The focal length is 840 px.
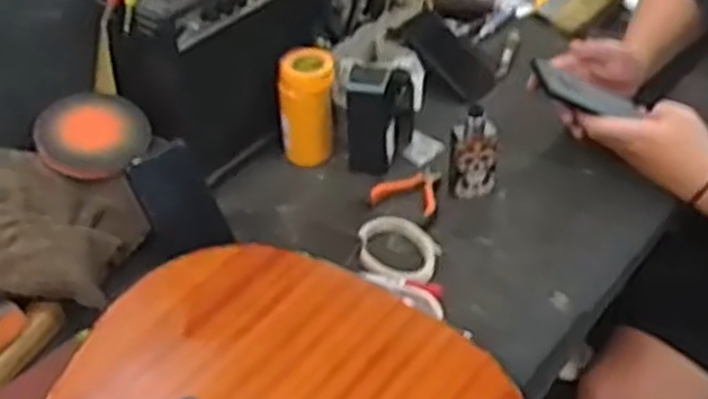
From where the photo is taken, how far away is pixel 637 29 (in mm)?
1223

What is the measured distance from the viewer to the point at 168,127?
0.918 m

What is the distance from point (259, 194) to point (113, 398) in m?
0.390

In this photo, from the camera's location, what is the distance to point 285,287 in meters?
0.753

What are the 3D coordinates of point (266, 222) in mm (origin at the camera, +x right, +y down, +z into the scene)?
(-103, 27, 977)

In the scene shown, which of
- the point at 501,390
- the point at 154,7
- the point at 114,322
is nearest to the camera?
the point at 501,390

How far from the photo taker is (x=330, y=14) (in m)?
1.168

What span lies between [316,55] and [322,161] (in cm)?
13.8

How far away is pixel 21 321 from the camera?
83.1 centimetres

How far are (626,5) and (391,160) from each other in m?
0.548

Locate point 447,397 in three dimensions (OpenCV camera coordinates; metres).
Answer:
(0.072, 0.153, 0.659)

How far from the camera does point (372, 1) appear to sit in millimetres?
1227

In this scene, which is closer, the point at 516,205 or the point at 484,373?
the point at 484,373

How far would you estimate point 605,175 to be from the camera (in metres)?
1.042

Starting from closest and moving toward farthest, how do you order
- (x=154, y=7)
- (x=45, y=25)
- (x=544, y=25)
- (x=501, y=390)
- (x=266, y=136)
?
(x=501, y=390)
(x=154, y=7)
(x=45, y=25)
(x=266, y=136)
(x=544, y=25)

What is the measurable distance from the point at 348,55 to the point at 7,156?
490 mm

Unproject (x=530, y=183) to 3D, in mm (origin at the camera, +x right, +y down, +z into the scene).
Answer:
(217, -20, 1046)

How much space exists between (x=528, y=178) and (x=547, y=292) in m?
0.191

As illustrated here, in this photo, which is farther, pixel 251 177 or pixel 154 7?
pixel 251 177

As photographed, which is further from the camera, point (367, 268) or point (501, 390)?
point (367, 268)

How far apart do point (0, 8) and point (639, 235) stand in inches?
29.54

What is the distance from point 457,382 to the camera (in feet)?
2.190

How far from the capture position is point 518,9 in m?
1.371
